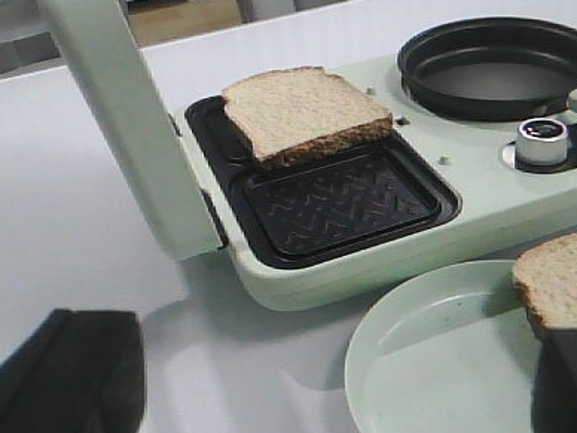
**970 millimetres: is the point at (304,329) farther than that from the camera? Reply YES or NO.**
NO.

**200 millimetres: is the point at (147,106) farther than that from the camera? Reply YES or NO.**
YES.

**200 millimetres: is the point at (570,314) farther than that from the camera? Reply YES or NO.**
YES.

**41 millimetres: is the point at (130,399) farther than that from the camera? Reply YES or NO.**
YES.

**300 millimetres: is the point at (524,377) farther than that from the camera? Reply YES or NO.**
YES.

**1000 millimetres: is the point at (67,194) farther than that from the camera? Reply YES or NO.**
NO.

